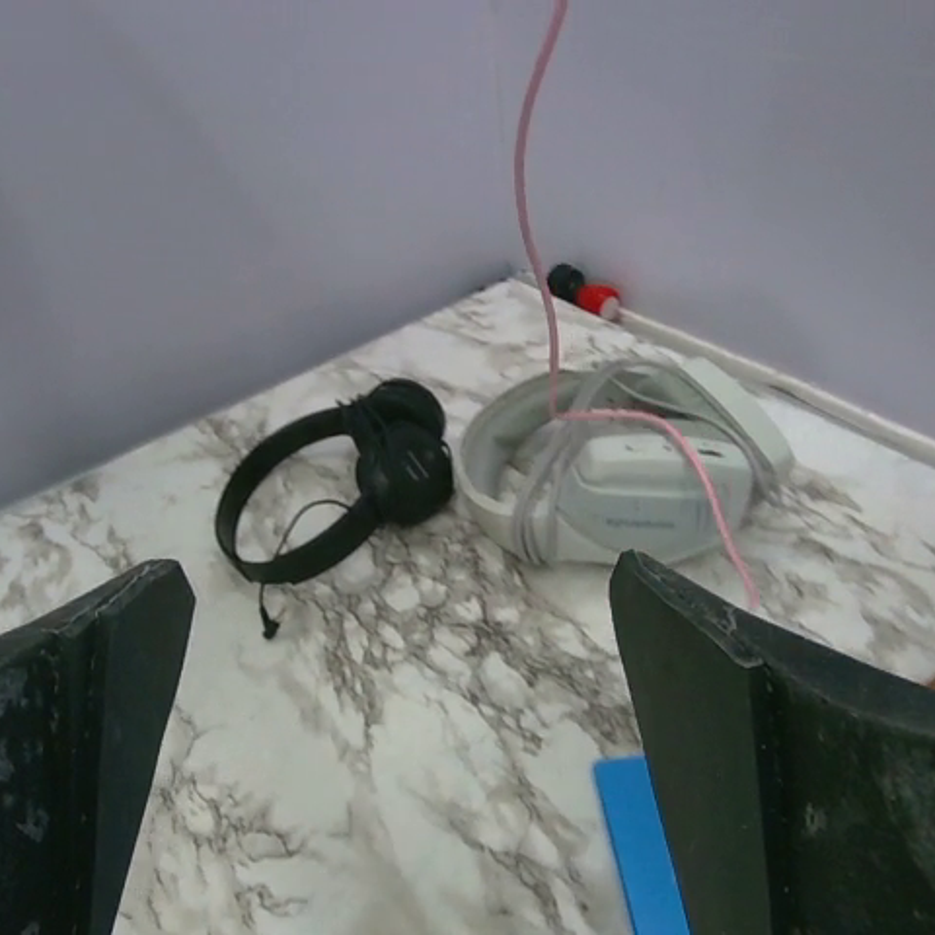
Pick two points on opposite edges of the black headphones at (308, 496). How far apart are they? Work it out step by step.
True span: about 18.1 cm
Opposite edges: (218, 543), (445, 427)
Apparent span = sqrt((445 - 218)^2 + (543 - 427)^2) = 255 px
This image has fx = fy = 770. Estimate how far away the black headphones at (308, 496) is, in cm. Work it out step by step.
Distance = focal length * true span / apparent span = 770 * 18.1 / 255 = 54.7 cm
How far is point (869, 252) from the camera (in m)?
0.529
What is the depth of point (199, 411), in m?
0.738
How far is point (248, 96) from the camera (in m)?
0.631
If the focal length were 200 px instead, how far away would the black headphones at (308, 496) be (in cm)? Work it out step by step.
Distance = focal length * true span / apparent span = 200 * 18.1 / 255 = 14.2 cm
